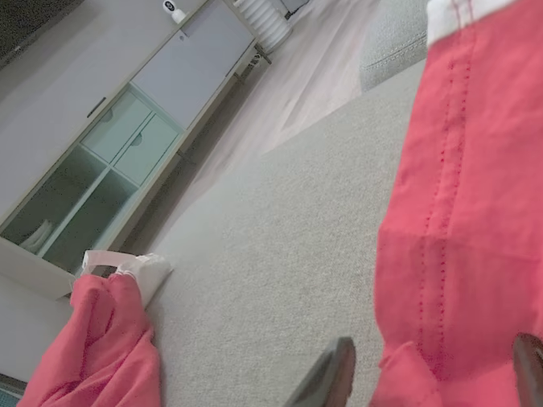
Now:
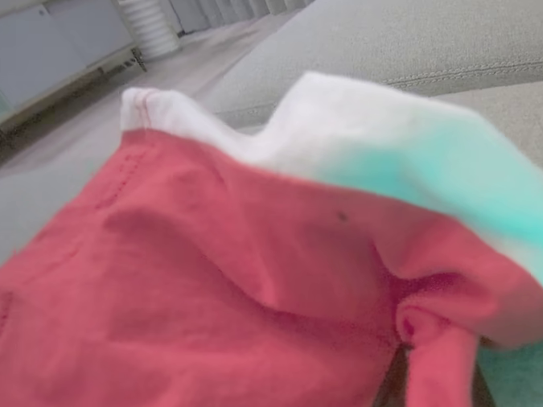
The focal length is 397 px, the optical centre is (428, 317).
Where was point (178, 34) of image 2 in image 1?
[286, 16]
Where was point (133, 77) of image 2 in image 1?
[262, 73]
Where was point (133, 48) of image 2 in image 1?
[255, 44]
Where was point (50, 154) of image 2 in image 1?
[223, 161]
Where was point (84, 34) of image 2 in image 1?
[216, 45]
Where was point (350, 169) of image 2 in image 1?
out of view
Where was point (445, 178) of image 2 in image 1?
out of view
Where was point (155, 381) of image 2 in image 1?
out of view
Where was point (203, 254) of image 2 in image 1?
out of view
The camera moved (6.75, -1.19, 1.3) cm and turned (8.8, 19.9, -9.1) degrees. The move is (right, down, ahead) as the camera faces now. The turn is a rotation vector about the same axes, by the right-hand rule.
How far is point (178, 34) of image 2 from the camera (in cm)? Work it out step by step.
In image 1: (286, 16)
Lens distortion: too large to triangulate
Depth by eye ≈ 317.1 cm
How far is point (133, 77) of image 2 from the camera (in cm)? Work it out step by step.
In image 1: (262, 73)
Lens distortion: too large to triangulate
Depth by eye ≈ 236.3 cm
